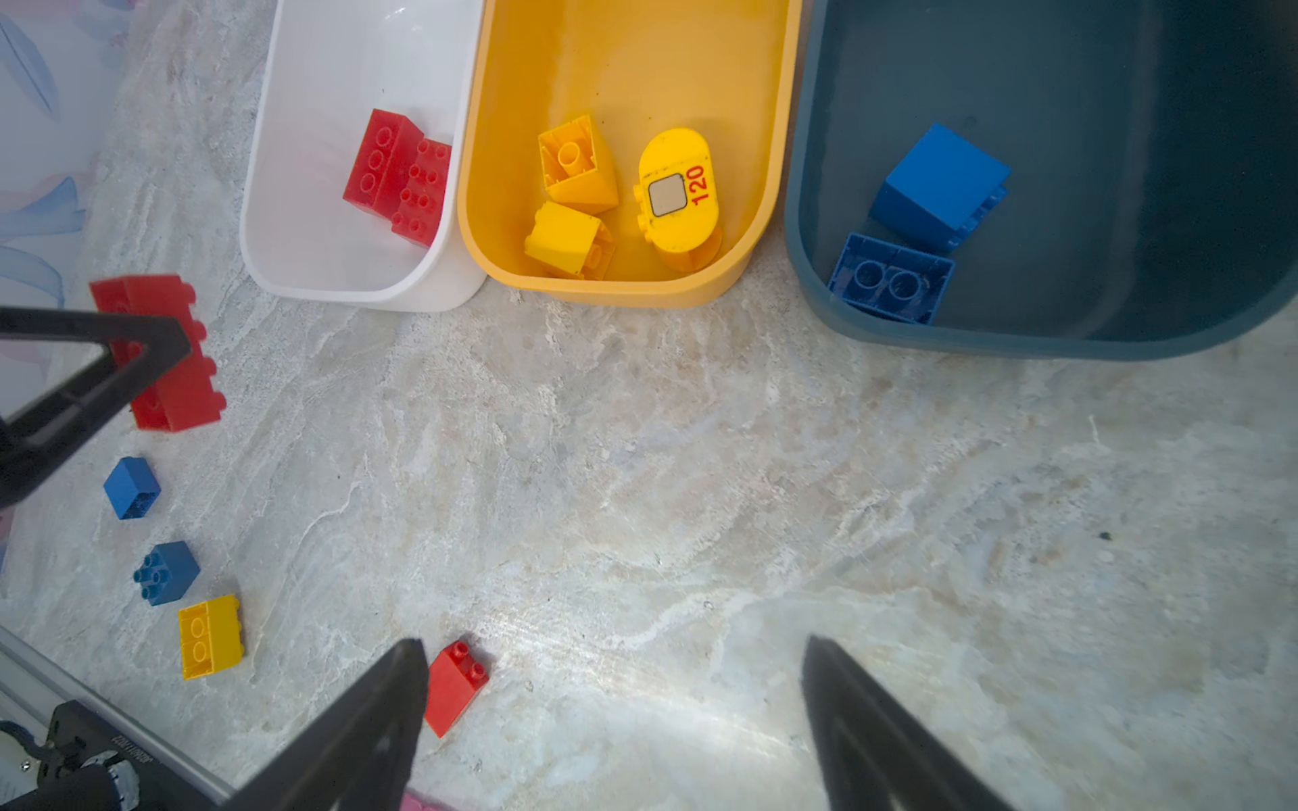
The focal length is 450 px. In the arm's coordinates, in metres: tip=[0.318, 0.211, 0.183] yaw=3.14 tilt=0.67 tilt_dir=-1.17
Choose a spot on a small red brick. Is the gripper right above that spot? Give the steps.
Small red brick: at (455, 684)
Spot straight below the gripper: (700, 544)
Offset right in the picture ≈ -0.148 m
Offset up in the picture ≈ -0.080 m
Picture right, in the arm's axes = (cos(yaw), sin(yaw)) = (cos(3.14), sin(3.14)) = (-1.000, 0.002)
Picture up, in the arm's axes = (-sin(yaw), cos(yaw)) = (-0.002, -1.000)
Move = offset right × picture right + offset up × picture up = -0.148 × (-1.000, 0.002) + (-0.080) × (-0.002, -1.000) = (0.148, 0.080) m
Goal = tip + move = (0.318, 0.211) + (0.148, 0.080) = (0.466, 0.291) m
Length of the move = √(0.148² + 0.080²) = 0.168 m
Lined up (within 0.02 m)? 0.168 ≥ 0.02, so no
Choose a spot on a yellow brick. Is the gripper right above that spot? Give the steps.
Yellow brick: at (210, 636)
Spot straight below the gripper: (700, 544)
Offset right in the picture ≈ -0.350 m
Offset up in the picture ≈ -0.069 m
Picture right, in the arm's axes = (cos(yaw), sin(yaw)) = (cos(3.14), sin(3.14)) = (-1.000, 0.002)
Picture up, in the arm's axes = (-sin(yaw), cos(yaw)) = (-0.002, -1.000)
Move = offset right × picture right + offset up × picture up = -0.350 × (-1.000, 0.002) + (-0.069) × (-0.002, -1.000) = (0.350, 0.068) m
Goal = tip + move = (0.318, 0.211) + (0.350, 0.068) = (0.668, 0.279) m
Length of the move = √(0.350² + 0.068²) = 0.357 m
Lined up (within 0.02 m)? 0.357 ≥ 0.02, so no
